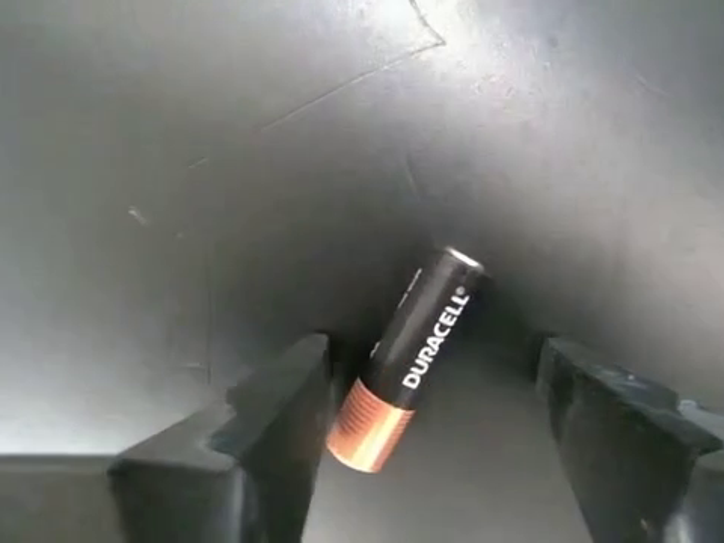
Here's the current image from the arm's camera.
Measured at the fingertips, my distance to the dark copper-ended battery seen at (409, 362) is 7 millimetres.
